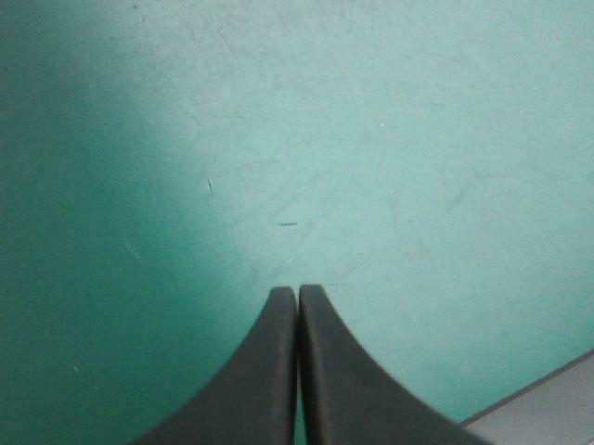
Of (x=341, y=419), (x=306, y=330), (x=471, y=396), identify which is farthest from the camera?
(x=471, y=396)

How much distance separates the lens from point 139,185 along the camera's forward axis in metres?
0.261

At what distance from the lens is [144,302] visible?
0.784 ft

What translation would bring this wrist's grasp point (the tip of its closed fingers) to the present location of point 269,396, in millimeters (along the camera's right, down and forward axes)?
(-5, -2, -50)

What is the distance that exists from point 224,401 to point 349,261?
18.4cm

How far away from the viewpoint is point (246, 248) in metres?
0.249

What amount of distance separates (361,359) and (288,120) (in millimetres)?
209

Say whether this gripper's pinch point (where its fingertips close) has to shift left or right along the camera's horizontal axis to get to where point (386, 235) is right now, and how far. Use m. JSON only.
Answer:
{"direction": "right", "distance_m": 0.050}

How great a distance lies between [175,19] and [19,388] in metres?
0.229

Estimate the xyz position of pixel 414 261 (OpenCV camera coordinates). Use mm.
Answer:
(65, 34, 248)

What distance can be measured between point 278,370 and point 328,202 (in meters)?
0.184

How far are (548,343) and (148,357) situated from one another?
0.202 metres

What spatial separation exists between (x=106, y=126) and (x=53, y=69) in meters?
0.054

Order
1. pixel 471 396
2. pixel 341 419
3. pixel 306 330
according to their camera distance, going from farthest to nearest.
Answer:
pixel 471 396
pixel 306 330
pixel 341 419

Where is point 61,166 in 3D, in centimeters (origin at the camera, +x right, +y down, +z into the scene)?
(-13.2, -1.9, 26.4)

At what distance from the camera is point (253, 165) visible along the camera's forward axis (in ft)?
0.873

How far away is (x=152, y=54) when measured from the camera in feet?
0.953

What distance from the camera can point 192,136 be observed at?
0.272 meters

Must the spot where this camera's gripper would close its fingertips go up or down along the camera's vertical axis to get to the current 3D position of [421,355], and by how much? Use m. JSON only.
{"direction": "down", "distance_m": 0.047}

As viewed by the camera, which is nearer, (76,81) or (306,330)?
(306,330)

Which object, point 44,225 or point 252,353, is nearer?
point 252,353

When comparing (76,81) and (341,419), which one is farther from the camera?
(76,81)

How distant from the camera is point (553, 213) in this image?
0.258 metres

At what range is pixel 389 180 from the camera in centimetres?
26.4

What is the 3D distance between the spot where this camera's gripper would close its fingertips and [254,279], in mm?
126

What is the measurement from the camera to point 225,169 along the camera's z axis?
10.43 inches

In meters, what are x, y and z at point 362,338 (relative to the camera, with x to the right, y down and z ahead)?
(0.035, 0.071, 0.235)
